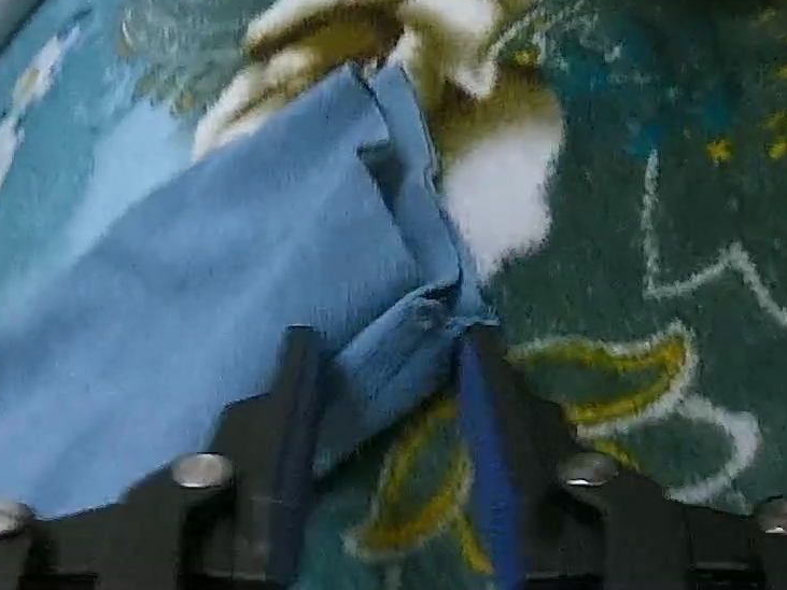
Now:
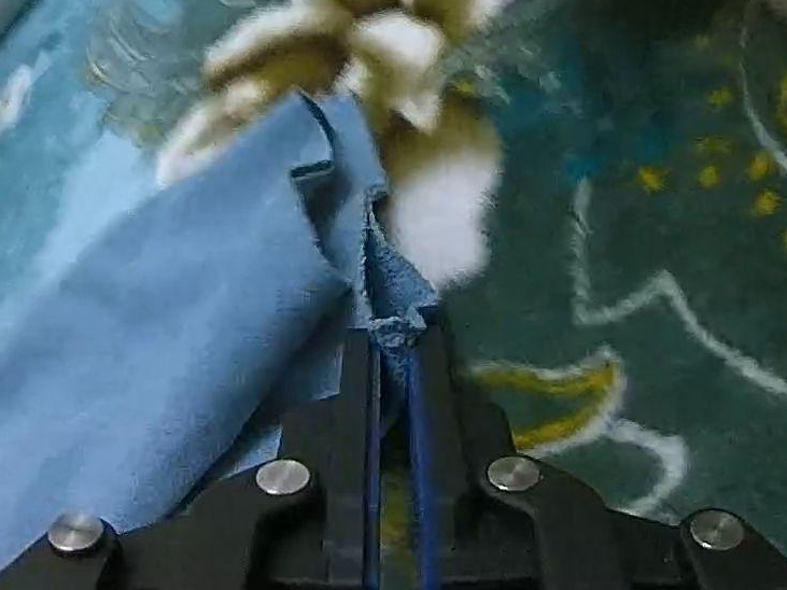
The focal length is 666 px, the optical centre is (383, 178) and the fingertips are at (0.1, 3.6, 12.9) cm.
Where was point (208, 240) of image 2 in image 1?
[252, 213]
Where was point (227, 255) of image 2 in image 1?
[273, 229]
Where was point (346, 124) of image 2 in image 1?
[393, 97]
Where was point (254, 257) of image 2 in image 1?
[302, 225]
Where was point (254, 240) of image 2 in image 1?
[304, 214]
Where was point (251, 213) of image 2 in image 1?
[300, 187]
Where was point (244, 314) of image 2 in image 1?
[291, 284]
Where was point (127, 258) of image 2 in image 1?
[162, 230]
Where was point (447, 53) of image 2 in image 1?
[503, 23]
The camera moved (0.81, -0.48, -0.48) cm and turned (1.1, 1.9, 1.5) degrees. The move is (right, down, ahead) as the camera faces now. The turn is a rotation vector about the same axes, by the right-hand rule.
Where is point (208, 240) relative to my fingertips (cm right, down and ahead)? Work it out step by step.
In image 1: (252, 213)
Lens distortion: too large to triangulate
Depth ≈ 18.8 cm
Right of the camera ≈ -5.1 cm
Down from the camera ≈ 1.8 cm
From the fingertips = (right, down, depth) - fingertips = (-5.1, 1.8, 18.8) - (0.1, 3.6, 12.9) = (-5.2, -1.8, 5.9) cm
Is that point where the fingertips would close? no
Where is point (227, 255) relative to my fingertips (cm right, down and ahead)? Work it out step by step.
In image 1: (273, 229)
Lens distortion: too large to triangulate
Depth ≈ 17.6 cm
Right of the camera = (x - centre x) × depth / focal length = (227 - 383) × 17.6 / 666 = -4.1 cm
Down from the camera = (y - centre y) × depth / focal length = (255 - 178) × 17.6 / 666 = 2.0 cm
From the fingertips = (right, down, depth) - fingertips = (-4.1, 2.0, 17.6) - (0.1, 3.6, 12.9) = (-4.2, -1.6, 4.7) cm
Is that point where the fingertips would close? no
